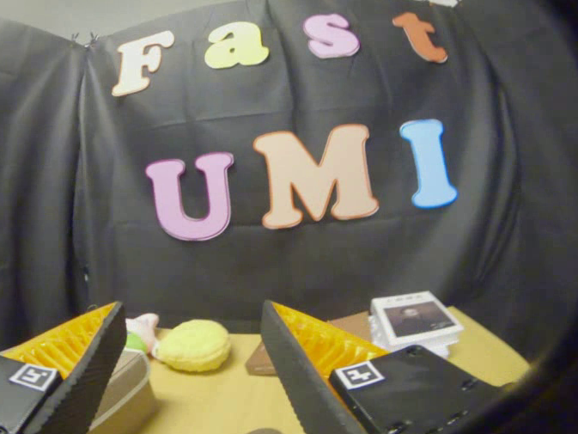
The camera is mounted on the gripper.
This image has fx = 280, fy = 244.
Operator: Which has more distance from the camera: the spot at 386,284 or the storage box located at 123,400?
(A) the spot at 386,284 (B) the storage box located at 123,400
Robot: (A)
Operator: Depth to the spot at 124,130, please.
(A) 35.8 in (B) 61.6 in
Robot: (A)
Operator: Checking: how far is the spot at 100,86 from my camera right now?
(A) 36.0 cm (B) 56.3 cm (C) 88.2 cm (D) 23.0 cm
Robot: (C)
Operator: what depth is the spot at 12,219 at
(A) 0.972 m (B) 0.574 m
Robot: (B)
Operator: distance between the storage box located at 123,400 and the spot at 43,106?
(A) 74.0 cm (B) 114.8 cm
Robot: (B)
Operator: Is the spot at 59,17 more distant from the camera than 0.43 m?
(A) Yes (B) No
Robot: (A)
